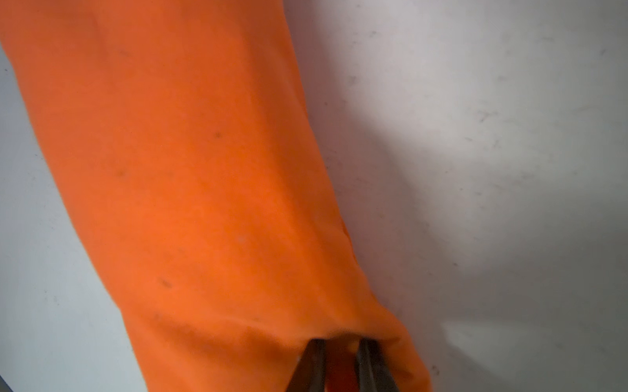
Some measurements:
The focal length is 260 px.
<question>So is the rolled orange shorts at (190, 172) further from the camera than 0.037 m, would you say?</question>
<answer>yep</answer>
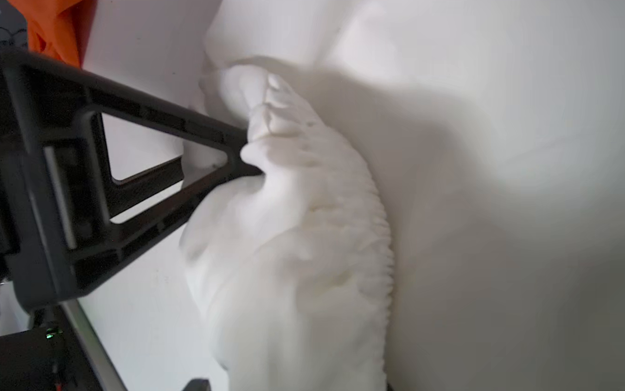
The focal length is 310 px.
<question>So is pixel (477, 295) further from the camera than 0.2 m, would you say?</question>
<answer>nope</answer>
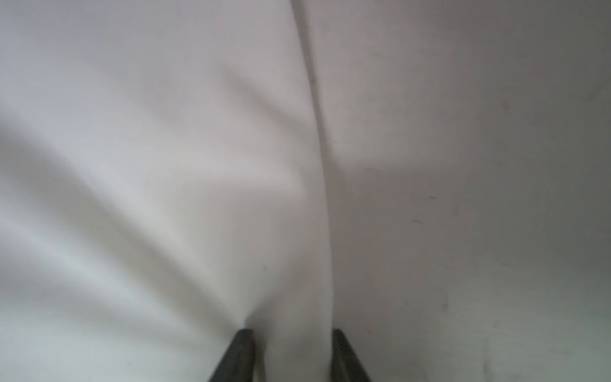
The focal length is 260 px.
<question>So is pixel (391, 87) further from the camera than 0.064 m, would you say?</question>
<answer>yep</answer>
